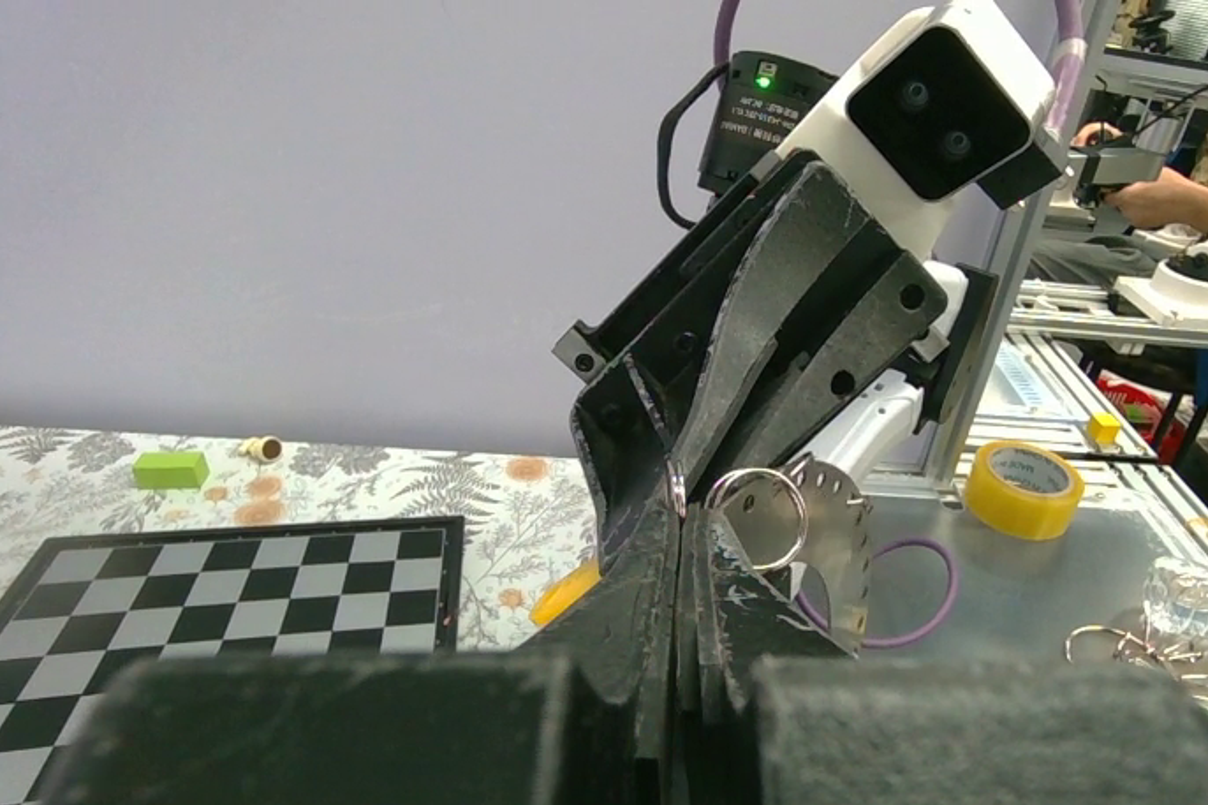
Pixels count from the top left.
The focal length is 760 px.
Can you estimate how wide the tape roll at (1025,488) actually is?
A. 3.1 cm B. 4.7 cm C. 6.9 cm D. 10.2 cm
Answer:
D.
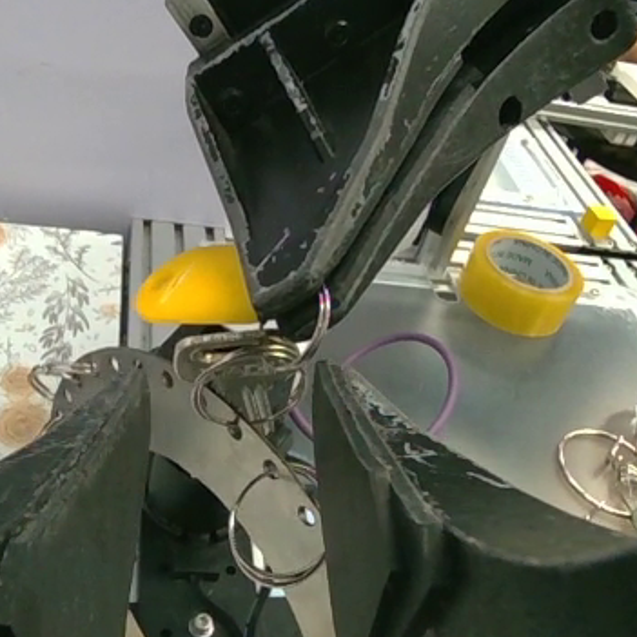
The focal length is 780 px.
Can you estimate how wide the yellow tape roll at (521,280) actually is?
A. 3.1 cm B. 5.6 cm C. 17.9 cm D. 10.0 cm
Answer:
D.
